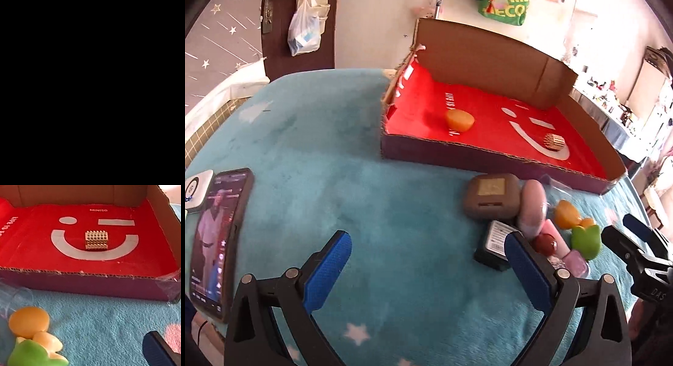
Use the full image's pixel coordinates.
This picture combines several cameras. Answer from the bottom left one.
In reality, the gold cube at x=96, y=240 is 0.03 m wide.
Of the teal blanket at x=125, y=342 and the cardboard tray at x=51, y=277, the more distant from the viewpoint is the cardboard tray.
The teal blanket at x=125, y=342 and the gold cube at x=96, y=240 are 0.14 m apart.
